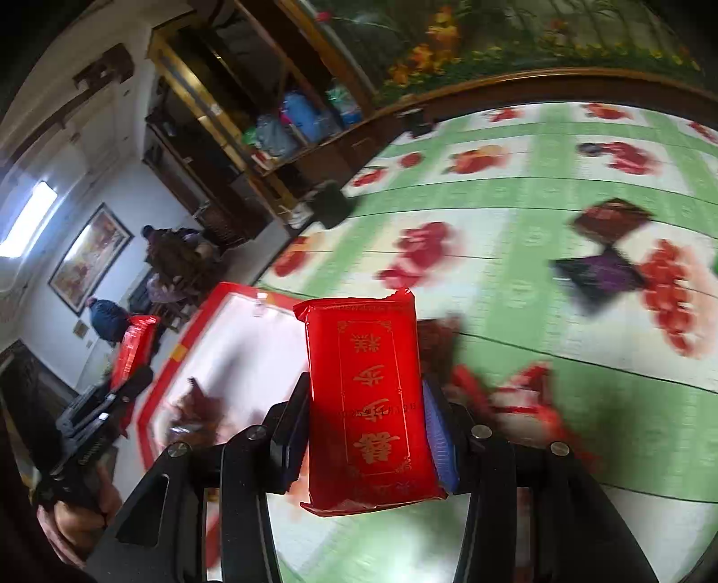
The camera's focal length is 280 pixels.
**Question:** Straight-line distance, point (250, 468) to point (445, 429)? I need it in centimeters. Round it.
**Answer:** I'd say 6 centimetres.

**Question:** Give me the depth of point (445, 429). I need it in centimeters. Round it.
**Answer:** Depth: 8 centimetres.

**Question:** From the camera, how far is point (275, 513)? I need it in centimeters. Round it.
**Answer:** Roughly 15 centimetres.

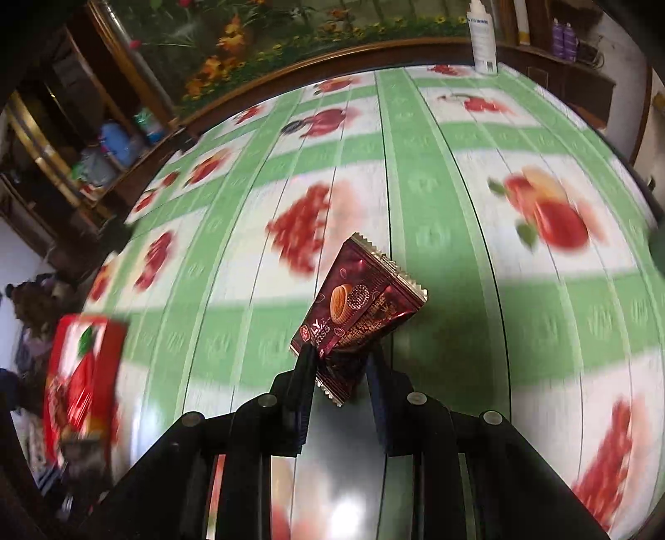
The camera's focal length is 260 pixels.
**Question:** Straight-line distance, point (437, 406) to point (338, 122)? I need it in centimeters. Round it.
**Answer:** I'd say 32 centimetres.

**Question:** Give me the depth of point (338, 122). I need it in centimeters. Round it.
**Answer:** Depth: 28 centimetres.

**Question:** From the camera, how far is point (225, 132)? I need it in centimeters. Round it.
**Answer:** Roughly 42 centimetres.

